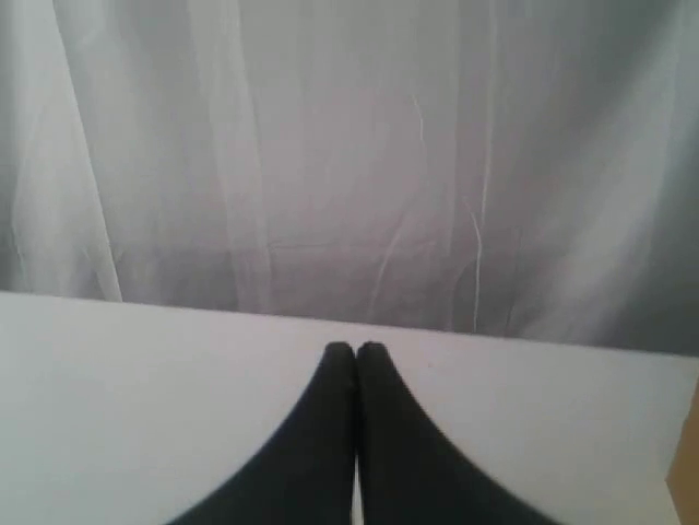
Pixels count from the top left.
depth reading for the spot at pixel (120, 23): 73.1 cm
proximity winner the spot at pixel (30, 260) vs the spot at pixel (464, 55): The spot at pixel (464, 55)
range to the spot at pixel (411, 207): 78.2 cm
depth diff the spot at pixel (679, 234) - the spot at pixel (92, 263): -17.2 cm
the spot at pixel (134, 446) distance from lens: 53.5 cm
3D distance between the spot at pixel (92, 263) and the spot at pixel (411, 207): 53.0 cm
